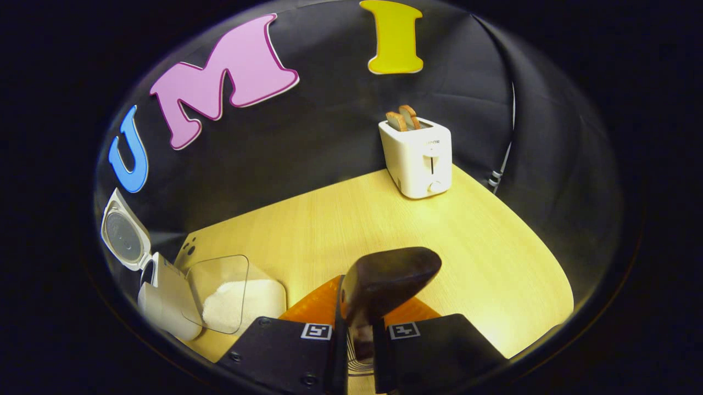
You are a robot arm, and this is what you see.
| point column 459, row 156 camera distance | 18.8 in. |
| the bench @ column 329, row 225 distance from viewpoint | 15.2 in. |
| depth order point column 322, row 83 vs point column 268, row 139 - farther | Point column 268, row 139. |
